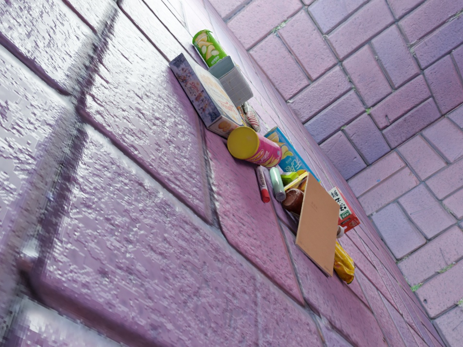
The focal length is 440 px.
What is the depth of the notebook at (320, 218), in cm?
105.9
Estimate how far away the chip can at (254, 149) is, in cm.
103.9
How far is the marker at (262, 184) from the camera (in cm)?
100.1
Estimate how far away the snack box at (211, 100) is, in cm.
100.1
